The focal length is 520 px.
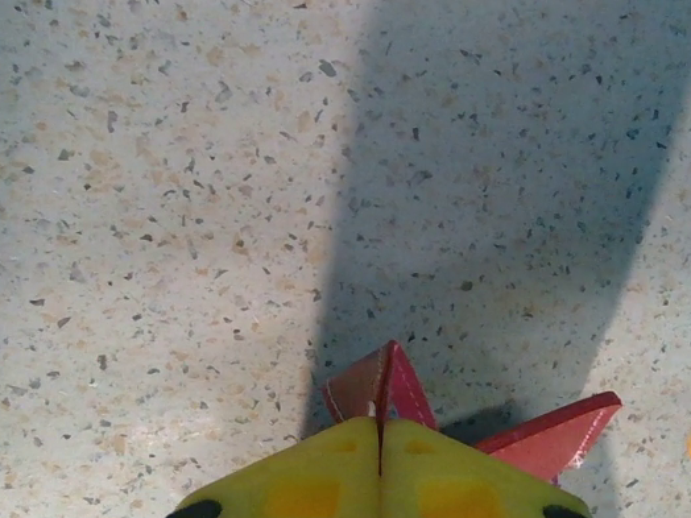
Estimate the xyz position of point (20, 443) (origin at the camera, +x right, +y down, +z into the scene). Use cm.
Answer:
(-8.6, 4.9, 13.9)

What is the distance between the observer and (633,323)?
17.2 cm

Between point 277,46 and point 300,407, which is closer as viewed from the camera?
point 277,46

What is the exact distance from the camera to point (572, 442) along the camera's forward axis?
0.437 feet

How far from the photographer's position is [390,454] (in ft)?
0.25

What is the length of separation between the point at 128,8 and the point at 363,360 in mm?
101

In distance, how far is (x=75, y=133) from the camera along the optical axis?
125 mm

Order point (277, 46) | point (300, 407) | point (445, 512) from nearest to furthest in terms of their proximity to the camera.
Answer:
point (445, 512) → point (277, 46) → point (300, 407)

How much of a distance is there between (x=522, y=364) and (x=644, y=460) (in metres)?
0.07

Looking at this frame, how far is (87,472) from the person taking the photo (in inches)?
5.69

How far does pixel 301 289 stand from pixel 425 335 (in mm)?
41

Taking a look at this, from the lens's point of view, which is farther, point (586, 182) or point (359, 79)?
point (586, 182)

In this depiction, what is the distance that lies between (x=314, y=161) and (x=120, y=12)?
0.186 ft

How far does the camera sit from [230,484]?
0.223 feet

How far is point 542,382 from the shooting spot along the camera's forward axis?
16.9 cm

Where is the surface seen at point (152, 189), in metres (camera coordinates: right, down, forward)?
(-0.048, -0.018, 0.132)

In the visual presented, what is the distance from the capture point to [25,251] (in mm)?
129

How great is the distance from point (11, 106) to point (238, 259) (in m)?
0.06

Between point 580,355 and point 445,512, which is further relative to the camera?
point 580,355

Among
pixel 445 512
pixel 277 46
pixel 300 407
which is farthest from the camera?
pixel 300 407

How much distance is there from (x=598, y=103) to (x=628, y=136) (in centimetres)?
1.6

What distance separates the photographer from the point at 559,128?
15.0cm

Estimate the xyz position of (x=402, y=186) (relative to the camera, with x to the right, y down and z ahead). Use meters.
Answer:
(0.016, -0.020, 0.144)
